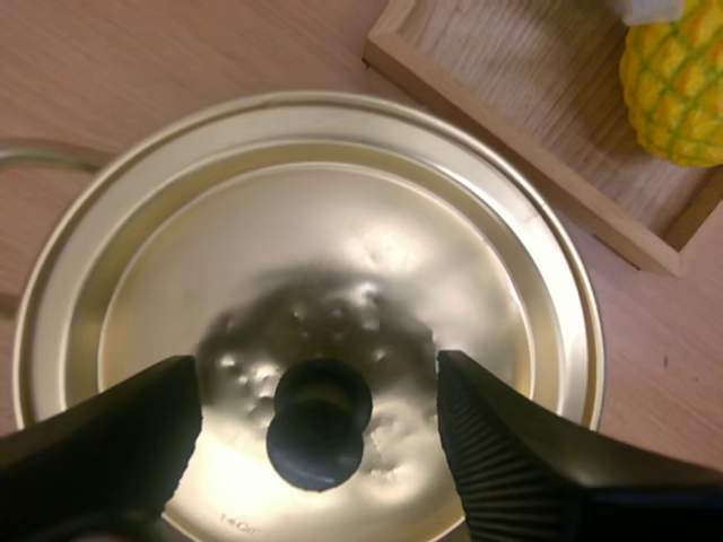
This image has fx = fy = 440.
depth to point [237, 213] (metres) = 0.124
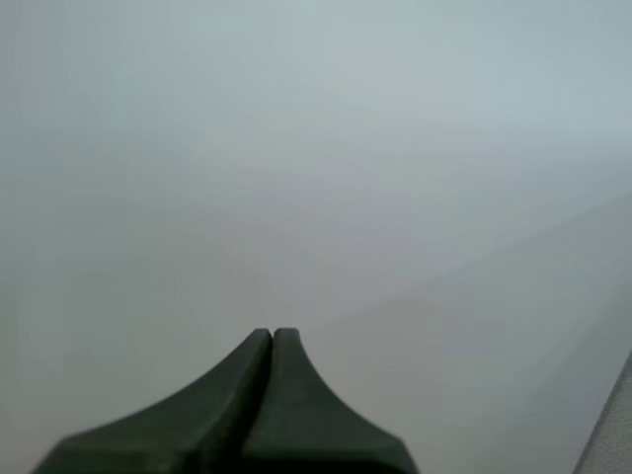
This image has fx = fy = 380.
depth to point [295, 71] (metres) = 0.337
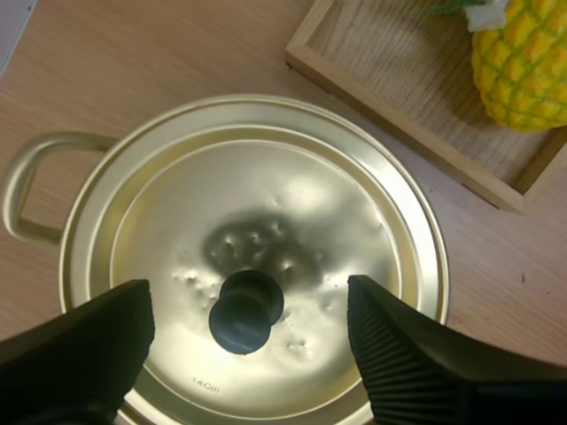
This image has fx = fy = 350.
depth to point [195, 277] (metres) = 0.152
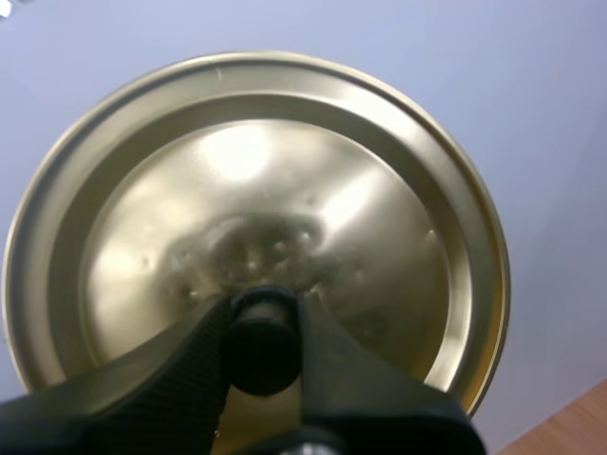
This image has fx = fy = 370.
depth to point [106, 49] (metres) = 0.297
